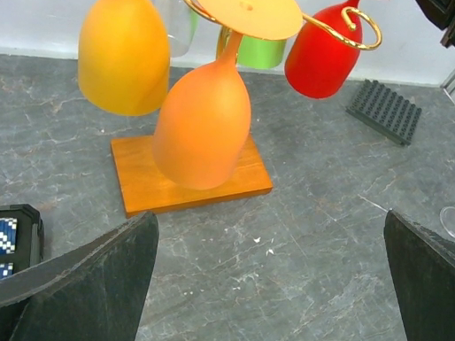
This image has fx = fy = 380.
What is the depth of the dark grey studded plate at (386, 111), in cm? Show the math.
Actual span ≈ 14.0 cm
Opposite edges: (358, 93), (415, 129)
Span in the image = √((415 − 358)² + (129 − 93)²) = 67 px
Depth = focal length × actual span / span in the image = 380 × 14.0 / 67 = 79.4 cm
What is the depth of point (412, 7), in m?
0.77
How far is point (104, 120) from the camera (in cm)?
57.3
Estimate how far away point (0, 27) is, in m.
0.58
